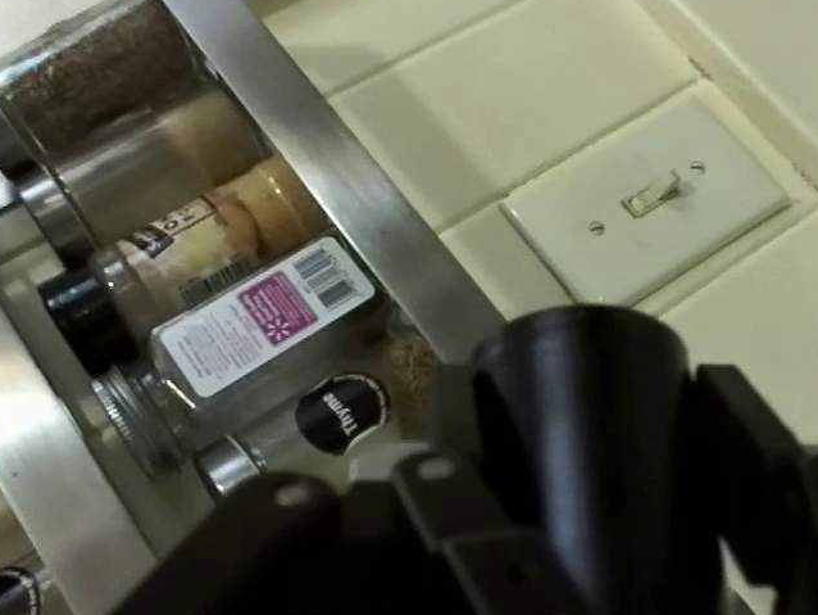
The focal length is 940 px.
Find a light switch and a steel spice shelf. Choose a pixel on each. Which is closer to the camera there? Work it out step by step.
Light switch: at (646, 200), depth ≈ 41.0 cm
Steel spice shelf: at (305, 135), depth ≈ 31.1 cm
Comparison: 31.1 < 41.0
Answer: steel spice shelf
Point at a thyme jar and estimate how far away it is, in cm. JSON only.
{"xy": [344, 412], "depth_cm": 30.3}
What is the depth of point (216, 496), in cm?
29.5
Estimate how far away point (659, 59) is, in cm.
45.1
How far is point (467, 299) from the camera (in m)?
0.291
